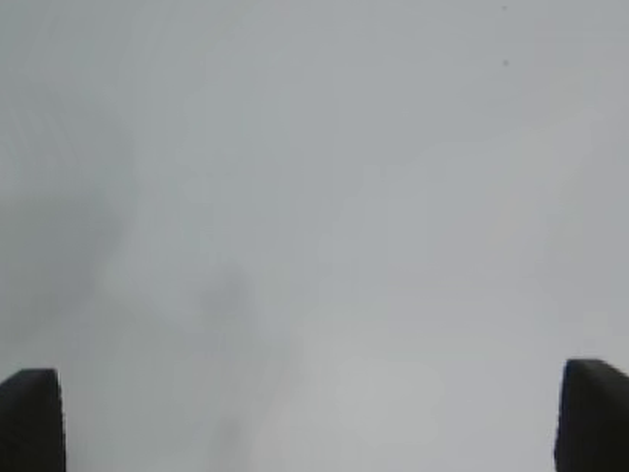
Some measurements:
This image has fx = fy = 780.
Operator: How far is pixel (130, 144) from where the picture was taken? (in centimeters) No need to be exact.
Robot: Approx. 47 cm.
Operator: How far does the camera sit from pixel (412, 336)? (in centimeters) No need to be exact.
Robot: Approx. 38 cm.
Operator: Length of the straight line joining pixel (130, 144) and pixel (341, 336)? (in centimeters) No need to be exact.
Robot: Approx. 18 cm.
